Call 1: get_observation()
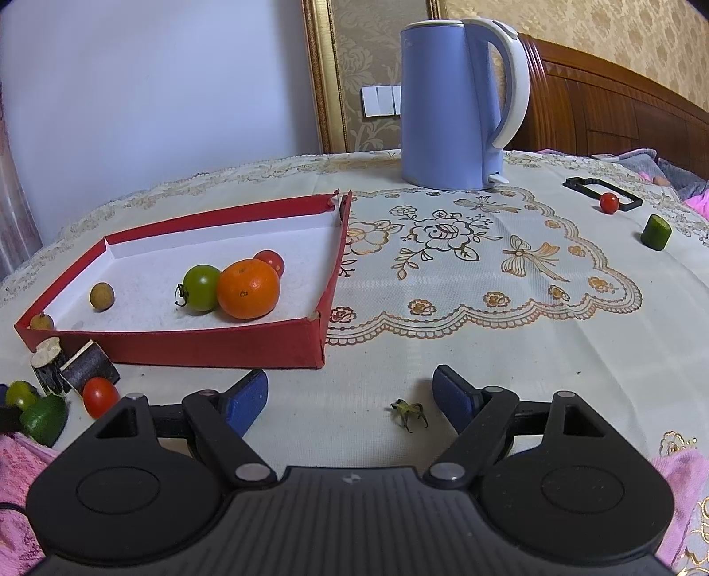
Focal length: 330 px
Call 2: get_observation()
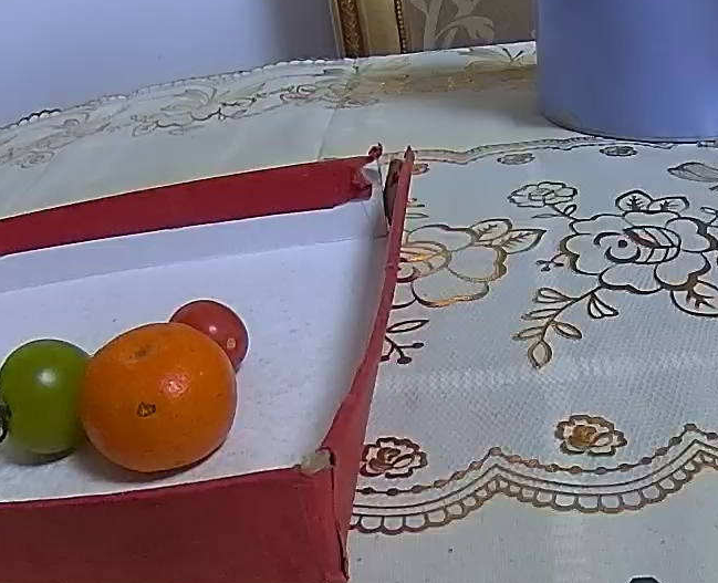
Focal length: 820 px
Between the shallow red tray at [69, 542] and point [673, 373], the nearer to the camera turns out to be the shallow red tray at [69, 542].
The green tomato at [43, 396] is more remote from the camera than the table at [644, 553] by 6cm.
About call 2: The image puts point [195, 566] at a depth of 17cm.
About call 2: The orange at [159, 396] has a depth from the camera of 21cm.
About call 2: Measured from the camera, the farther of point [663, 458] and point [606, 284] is point [606, 284].
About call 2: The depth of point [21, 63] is 99cm.
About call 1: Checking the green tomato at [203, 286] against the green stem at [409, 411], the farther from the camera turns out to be the green tomato.
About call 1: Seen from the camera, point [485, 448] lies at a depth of 6cm.
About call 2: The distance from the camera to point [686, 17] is 38cm.
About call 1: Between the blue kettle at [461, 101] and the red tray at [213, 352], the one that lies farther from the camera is the blue kettle.
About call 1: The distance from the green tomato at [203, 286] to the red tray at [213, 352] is 6cm.
